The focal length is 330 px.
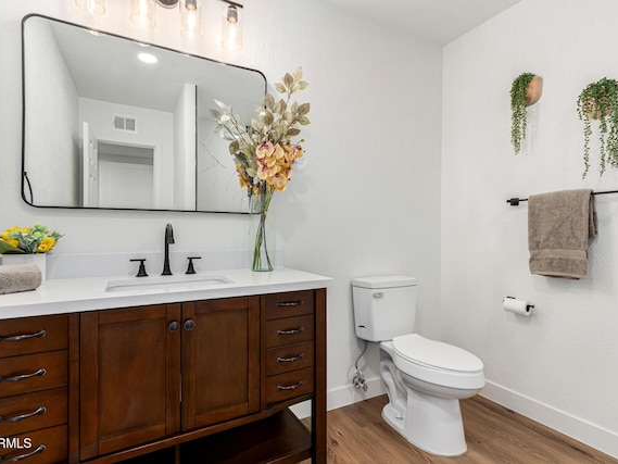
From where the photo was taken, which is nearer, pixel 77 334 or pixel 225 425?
pixel 77 334

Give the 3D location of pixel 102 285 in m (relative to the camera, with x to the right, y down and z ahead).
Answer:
(-0.80, 0.21, 1.27)

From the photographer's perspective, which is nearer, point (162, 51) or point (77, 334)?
point (77, 334)

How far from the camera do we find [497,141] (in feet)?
7.31

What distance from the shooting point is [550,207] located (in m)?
1.85

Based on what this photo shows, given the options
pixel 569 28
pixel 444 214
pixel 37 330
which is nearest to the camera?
pixel 37 330

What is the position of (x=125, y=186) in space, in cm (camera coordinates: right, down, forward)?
(-86, -21, 154)

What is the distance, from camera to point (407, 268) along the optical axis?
2434mm

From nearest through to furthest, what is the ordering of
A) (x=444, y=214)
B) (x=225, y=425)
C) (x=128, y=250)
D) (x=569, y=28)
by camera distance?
1. (x=225, y=425)
2. (x=128, y=250)
3. (x=569, y=28)
4. (x=444, y=214)

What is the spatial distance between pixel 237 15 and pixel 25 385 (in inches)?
71.7

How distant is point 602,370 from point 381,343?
1.09 metres

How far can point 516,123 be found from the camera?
2075 millimetres

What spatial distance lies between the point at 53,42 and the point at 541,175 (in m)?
2.58

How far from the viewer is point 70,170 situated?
1438mm

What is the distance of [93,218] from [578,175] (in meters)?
2.46

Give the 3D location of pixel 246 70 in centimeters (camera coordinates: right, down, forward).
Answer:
(-34, -88, 180)

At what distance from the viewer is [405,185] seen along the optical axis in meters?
2.42

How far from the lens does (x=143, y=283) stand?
1.44 meters

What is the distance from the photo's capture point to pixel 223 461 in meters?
1.37

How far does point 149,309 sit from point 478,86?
2464 millimetres

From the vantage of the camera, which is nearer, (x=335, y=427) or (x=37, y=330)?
(x=37, y=330)

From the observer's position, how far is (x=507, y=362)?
2.16 meters

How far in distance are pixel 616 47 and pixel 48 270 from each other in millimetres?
2846
